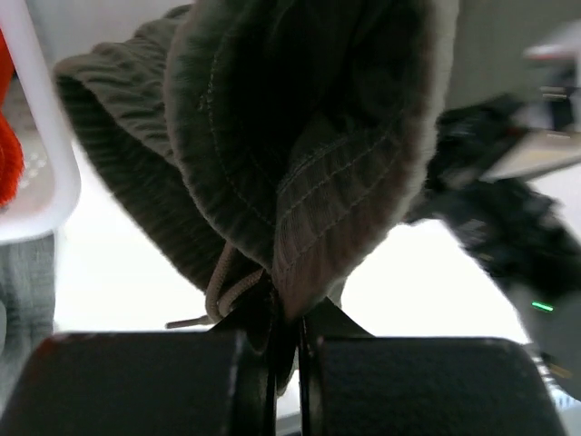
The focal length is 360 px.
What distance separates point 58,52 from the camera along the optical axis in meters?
0.235

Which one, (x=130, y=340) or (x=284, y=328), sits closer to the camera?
(x=130, y=340)

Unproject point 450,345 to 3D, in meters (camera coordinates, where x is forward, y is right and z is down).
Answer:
(0.030, 0.014, 0.010)

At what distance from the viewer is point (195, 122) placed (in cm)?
10.9

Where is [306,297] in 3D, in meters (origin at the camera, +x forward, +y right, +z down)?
(0.091, 0.004, 0.018)

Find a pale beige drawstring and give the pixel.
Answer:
(215, 289)

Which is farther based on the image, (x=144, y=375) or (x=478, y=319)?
(x=478, y=319)

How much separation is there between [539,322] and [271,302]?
189 millimetres

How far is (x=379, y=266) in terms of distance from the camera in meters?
0.365

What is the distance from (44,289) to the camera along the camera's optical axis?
1.001 feet

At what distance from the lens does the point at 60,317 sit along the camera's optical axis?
0.330 meters

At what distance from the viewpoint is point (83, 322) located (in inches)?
13.34

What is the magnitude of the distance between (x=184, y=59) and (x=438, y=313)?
400mm

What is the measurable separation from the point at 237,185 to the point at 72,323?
1.012 ft

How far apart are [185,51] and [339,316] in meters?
0.082

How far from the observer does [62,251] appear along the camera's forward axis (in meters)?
0.303

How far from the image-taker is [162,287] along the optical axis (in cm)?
33.3

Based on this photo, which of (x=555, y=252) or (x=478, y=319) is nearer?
(x=555, y=252)
